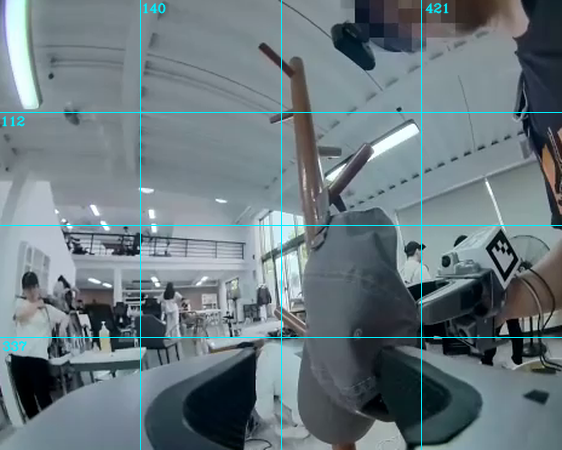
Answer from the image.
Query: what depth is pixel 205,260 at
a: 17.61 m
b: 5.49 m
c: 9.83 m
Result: b
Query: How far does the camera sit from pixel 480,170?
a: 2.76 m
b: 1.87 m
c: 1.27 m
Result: b
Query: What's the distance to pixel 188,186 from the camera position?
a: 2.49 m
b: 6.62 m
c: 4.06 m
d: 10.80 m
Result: a
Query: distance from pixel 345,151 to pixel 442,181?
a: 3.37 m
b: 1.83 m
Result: b
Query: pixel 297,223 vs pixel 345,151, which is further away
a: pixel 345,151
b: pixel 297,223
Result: b
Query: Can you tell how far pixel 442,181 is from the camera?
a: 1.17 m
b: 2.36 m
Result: b
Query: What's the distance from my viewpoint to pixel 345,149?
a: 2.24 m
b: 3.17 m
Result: a
